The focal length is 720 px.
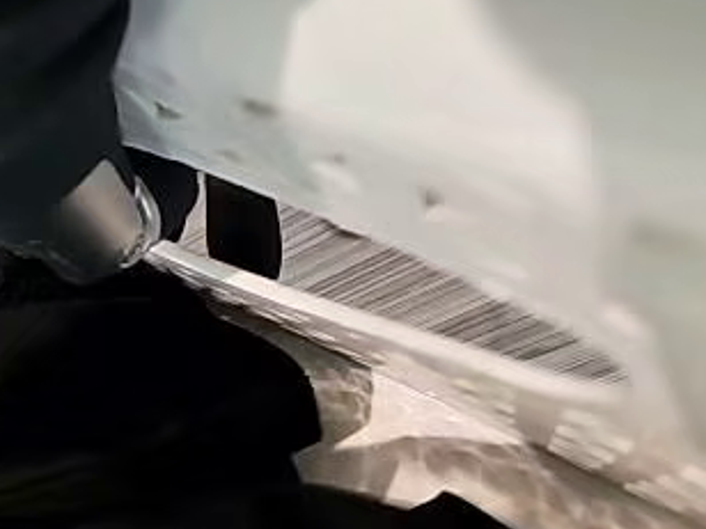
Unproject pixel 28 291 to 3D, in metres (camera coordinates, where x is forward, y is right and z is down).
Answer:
(0.118, -0.056, 0.005)

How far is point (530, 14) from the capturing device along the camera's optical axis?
0.169 ft

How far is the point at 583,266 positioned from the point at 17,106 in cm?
5.1

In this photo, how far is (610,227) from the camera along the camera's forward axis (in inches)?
2.17

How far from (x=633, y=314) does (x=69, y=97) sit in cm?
5.4

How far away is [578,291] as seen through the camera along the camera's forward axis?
64 mm

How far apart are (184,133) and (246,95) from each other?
0.015 metres

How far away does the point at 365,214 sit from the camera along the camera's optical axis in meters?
0.075

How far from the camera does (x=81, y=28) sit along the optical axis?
6.1cm

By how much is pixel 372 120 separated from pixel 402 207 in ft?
0.038

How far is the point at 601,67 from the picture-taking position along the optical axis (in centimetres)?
5.0

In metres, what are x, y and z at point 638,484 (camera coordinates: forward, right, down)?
(0.102, 0.037, 0.029)

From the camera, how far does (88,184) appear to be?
79mm

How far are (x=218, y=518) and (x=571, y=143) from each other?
2.55 inches

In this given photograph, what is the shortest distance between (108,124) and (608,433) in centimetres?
6.7

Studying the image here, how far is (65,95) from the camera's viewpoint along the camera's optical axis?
0.065 meters

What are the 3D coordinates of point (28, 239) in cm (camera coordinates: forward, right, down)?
(8.0, -3.8, -0.3)

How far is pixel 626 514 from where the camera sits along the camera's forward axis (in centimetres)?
10.6
